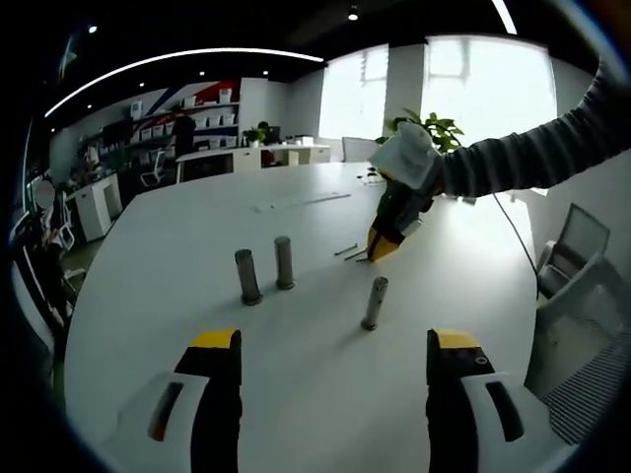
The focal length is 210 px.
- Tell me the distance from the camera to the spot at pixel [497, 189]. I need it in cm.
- 22.7 cm.
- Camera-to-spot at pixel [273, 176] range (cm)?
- 82.6 cm.
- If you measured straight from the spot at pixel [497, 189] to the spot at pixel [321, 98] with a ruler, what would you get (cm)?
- 473.6 cm.
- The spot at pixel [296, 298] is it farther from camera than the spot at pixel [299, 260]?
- Nope.
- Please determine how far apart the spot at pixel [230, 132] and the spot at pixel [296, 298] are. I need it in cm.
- 532.9 cm.
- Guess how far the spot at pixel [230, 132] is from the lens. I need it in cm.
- 418.7 cm.
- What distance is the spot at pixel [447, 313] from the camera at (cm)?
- 22.4 cm.
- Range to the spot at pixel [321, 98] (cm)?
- 382.3 cm.
